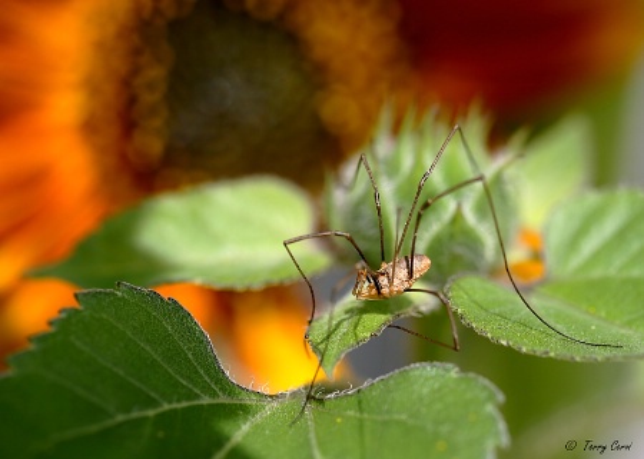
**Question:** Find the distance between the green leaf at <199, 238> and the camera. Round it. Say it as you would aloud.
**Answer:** thirteen centimetres

